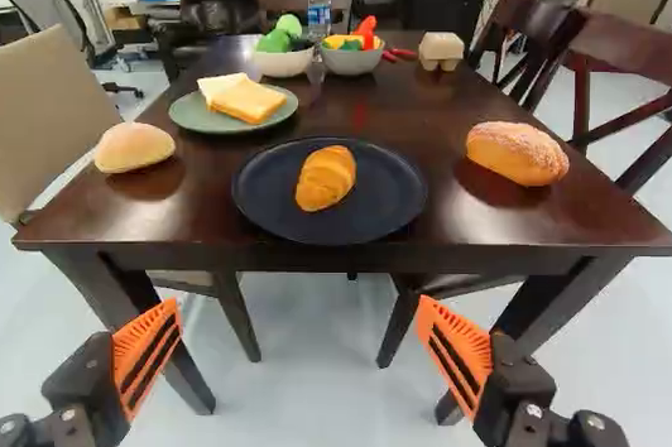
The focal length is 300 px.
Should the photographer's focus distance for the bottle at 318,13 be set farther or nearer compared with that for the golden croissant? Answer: Farther.
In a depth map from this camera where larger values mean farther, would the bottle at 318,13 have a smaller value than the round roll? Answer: No.
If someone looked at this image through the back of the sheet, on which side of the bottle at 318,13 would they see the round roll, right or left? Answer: Left.
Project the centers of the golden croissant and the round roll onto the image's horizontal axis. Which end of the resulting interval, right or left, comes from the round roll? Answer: Right.
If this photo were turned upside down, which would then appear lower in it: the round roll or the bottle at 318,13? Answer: The bottle.
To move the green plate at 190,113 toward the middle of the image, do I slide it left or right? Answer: Right.
